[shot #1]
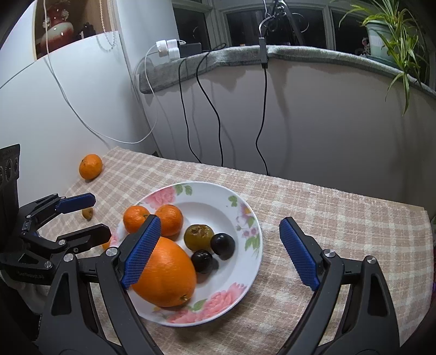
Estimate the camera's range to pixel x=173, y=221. Around 178 millimeters.
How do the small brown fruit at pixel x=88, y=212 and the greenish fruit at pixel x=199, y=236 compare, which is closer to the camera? The greenish fruit.
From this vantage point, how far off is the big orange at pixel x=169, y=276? Around 105 millimeters.
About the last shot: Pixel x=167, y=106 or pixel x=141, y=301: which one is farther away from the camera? Pixel x=167, y=106.
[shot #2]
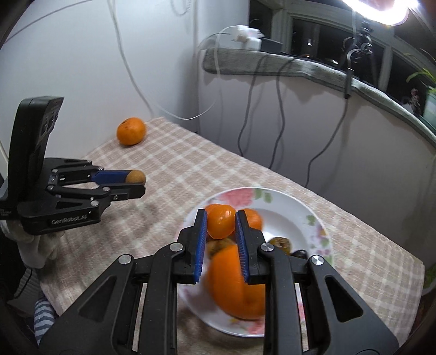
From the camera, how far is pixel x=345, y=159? Around 324 millimeters.
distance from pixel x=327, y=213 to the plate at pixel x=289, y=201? Around 87 millimeters.
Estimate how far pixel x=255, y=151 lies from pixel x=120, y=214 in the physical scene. Around 416 millimeters.
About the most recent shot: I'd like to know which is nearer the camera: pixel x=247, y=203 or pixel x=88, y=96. Pixel x=247, y=203.
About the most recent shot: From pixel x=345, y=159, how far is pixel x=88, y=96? Around 629 millimeters.
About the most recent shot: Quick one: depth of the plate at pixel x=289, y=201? Around 200 millimeters.
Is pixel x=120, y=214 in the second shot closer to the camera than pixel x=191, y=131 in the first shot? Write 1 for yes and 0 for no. 1
